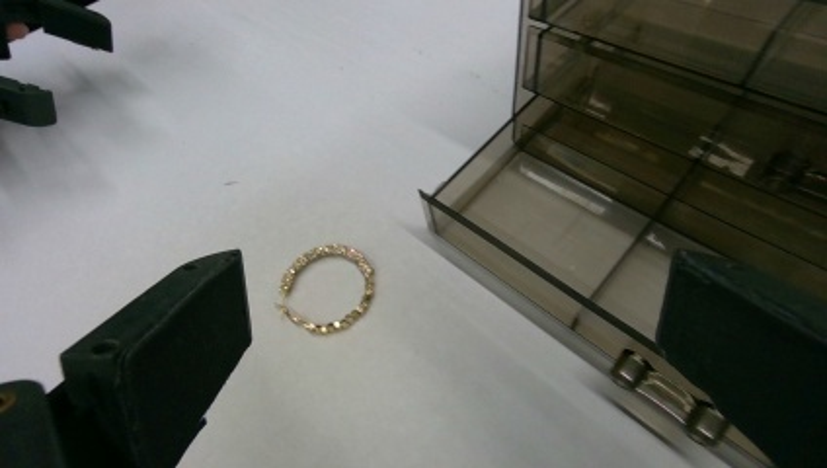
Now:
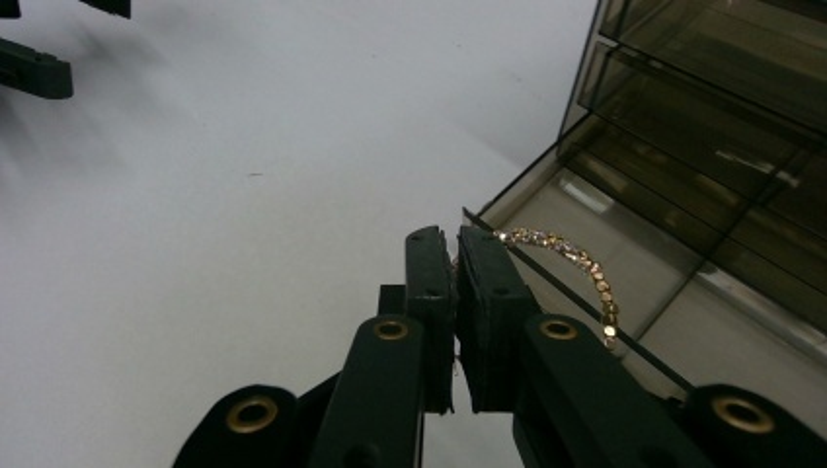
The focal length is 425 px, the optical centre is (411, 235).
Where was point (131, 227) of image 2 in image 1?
[116, 240]
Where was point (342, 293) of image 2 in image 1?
[314, 283]
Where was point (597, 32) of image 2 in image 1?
[527, 16]
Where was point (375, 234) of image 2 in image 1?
[344, 227]
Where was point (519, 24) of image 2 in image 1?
[476, 27]
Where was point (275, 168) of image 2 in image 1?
[250, 176]
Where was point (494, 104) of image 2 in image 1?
[454, 100]
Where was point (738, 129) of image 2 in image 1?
[658, 91]
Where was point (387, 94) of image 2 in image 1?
[353, 100]
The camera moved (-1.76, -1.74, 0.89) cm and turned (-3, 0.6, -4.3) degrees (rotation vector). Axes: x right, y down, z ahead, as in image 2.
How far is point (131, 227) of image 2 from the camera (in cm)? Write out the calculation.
Same point in image 1: (116, 240)
Lens distortion: small
Corrected for the turn = (116, 240) rotated by (3, -0.6, 4.3) degrees = (110, 195)
Parallax in y = 195 − 227 = -32 px
Pixels from centre = 195 − 235 = -40 px
Depth = (focal length × move down − pixels from centre × move ahead) / parallax = (425 × (-1.74) − (-40) × 0.89) / (-32) = (-739.5 − (-35.6)) / (-32) = -703.9 / (-32) = 22.0 cm
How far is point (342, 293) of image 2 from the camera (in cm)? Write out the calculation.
Same point in image 1: (314, 283)
Lens distortion: small
Corrected for the turn = (314, 283) rotated by (3, -0.6, 4.3) degrees = (307, 253)
Parallax in y = 253 − 293 = -40 px
Pixels from centre = 253 − 235 = 18 px
Depth = (focal length × move down − pixels from centre × move ahead) / parallax = (425 × (-1.74) − 18 × 0.89) / (-40) = (-739.5 − 16.02) / (-40) = -755.52 / (-40) = 18.9 cm
